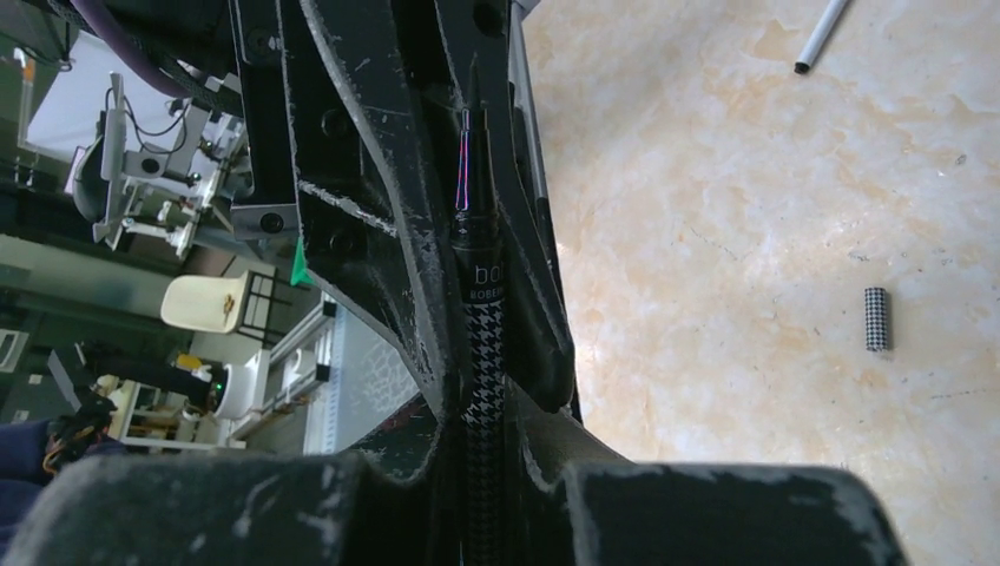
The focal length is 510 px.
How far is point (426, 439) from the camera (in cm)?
8.1
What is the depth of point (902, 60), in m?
0.311
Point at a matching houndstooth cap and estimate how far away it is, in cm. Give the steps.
Location: (875, 317)
Opposite edges: (876, 288), (876, 350)
Apparent size = 350 − 288 = 62 px
True size ≈ 3.5 cm
Depth = focal length × true size ÷ apparent size = 510 × 3.5 ÷ 62 = 28.8 cm
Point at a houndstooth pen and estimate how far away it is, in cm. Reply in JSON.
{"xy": [484, 342], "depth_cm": 8.8}
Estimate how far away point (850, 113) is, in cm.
32.7
